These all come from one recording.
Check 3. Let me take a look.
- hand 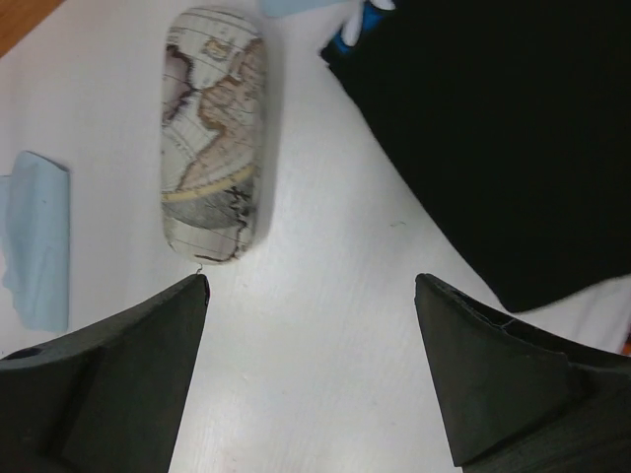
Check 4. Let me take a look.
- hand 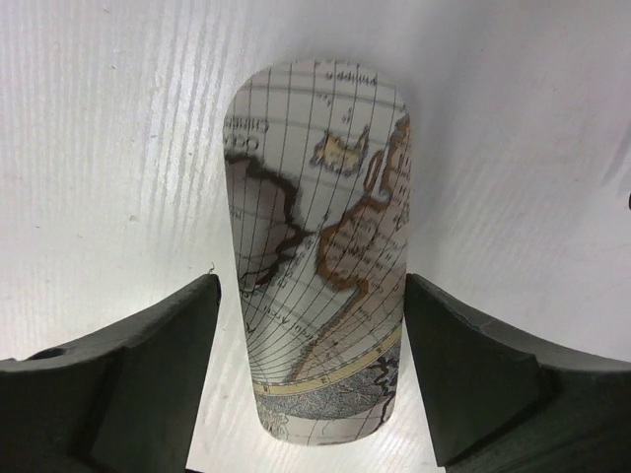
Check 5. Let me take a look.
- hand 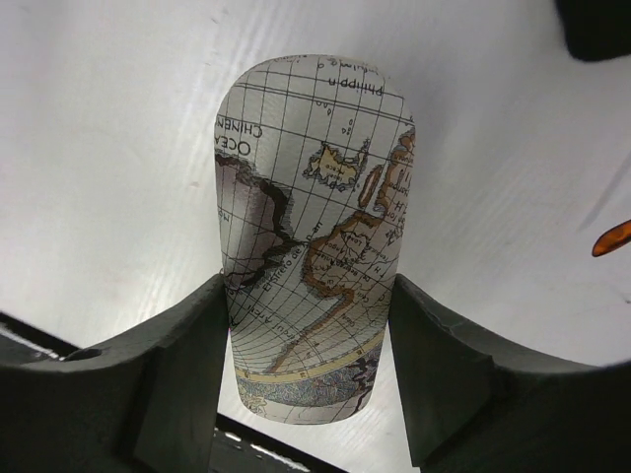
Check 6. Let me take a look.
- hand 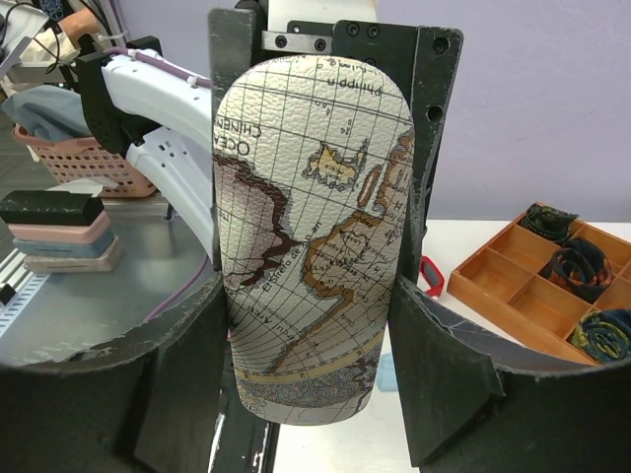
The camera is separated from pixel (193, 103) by 353 mm.
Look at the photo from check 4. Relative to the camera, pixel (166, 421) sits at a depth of 95 mm.
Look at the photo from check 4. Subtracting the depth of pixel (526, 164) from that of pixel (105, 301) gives 32 mm.
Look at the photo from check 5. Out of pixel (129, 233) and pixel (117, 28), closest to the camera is pixel (117, 28).
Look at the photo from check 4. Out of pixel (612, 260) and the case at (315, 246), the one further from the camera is pixel (612, 260).
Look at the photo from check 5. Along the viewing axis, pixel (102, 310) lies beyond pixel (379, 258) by 119 mm.
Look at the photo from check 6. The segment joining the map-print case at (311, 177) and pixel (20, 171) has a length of 2816 mm.
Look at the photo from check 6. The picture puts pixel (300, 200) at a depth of 109 mm.
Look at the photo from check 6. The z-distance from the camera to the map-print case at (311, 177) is 106 mm.
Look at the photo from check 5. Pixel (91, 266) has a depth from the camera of 228 mm.
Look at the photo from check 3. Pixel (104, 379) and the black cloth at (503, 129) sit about 217 mm from each other.
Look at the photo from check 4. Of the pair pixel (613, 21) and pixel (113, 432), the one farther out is pixel (613, 21).
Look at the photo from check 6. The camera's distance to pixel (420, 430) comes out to 105 mm.
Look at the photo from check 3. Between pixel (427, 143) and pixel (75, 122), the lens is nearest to pixel (427, 143).
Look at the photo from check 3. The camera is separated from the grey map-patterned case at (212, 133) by 227 mm.
